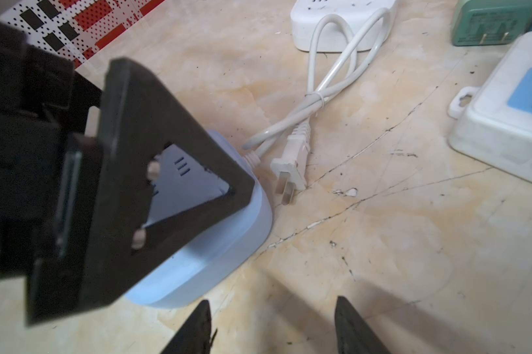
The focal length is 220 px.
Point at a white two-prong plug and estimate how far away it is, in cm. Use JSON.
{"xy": [287, 166], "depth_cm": 13.6}
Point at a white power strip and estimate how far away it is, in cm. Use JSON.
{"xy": [348, 11], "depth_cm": 19.7}
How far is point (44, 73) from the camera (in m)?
0.09
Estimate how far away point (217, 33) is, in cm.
31.0
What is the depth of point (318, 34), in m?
0.18
